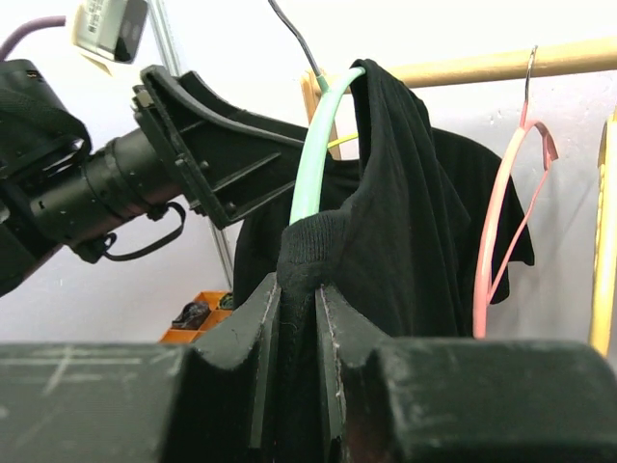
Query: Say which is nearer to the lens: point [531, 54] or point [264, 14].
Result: Point [531, 54].
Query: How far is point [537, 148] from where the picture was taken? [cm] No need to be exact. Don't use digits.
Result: Sixty centimetres.
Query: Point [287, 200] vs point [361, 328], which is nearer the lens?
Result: Point [361, 328].
